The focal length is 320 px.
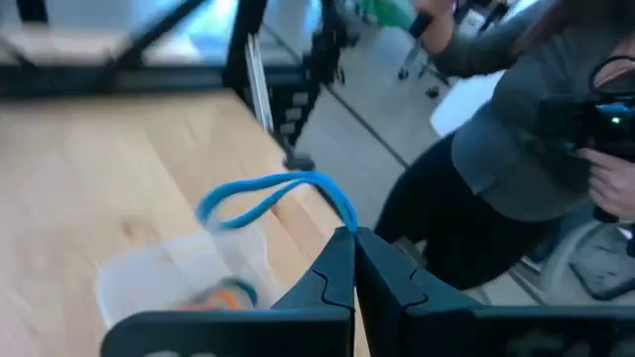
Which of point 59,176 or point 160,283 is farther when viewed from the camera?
point 59,176

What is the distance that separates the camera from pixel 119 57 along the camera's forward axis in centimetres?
43.4

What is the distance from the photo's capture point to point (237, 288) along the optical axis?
13.63 inches

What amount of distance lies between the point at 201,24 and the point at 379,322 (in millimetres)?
593

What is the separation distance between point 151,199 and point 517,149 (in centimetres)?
63.5

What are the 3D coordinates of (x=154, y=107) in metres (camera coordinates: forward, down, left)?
(0.485, -0.113, 0.252)

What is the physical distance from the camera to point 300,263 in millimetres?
401

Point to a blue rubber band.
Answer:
[271,200]

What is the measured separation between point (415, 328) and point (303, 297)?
0.069 ft

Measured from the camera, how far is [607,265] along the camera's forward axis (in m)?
1.747

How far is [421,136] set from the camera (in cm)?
287.5

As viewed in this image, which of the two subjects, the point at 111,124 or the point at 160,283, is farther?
the point at 111,124

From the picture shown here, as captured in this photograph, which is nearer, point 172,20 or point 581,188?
point 172,20

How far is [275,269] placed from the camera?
1.253 ft

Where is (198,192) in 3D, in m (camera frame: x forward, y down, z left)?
(0.412, 0.014, 0.156)

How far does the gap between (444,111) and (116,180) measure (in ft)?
9.918

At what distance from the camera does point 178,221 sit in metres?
0.373

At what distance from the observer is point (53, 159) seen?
1.184 feet
